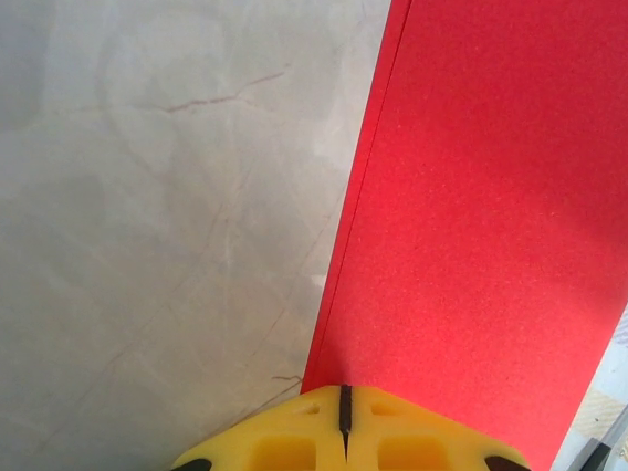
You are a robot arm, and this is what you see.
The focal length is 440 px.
Q1. How much left-right adjustment before the fingers are lined up with the red sheet near 529,144?
A1. right: 3.9 cm

Q2. What's the vertical misalignment between the gripper heading and the red sheet near 529,144, seen in the wrist cam?
A2. up: 5.2 cm

Q3. Find the depth of the red sheet near 529,144.
A3. 9.1 cm

